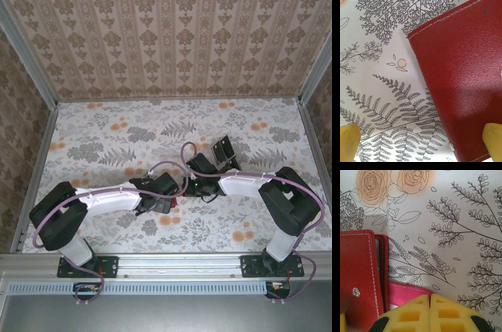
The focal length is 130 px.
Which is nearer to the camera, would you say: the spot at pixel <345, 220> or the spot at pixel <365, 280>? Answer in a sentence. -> The spot at pixel <365, 280> is closest.
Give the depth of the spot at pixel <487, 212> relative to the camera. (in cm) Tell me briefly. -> Depth: 7.7 centimetres.
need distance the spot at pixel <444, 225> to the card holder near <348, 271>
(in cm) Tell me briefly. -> Best guess: 9.1 centimetres.
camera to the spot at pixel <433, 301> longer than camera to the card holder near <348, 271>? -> no
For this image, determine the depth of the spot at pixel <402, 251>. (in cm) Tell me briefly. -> Depth: 10.9 centimetres.
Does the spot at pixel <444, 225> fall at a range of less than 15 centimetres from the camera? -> yes
